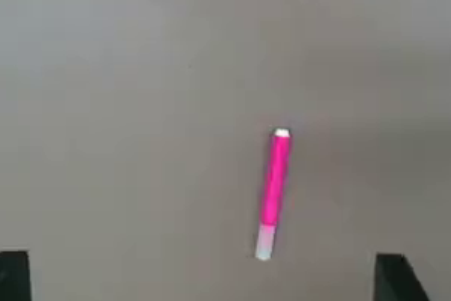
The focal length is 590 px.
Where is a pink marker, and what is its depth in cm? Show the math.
Position in the image: (272, 193)
Edge pixels: (264, 260), (283, 129)
Size in the image = √((283 - 264)² + (260 - 129)²) = 132 px
Physical size ≈ 13.4 cm
Distance = focal length · physical size / size in the image = 590 · 13.4 / 132 = 59.9 cm
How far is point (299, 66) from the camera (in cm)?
58.2
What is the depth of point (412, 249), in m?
0.596
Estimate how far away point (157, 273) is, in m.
0.595
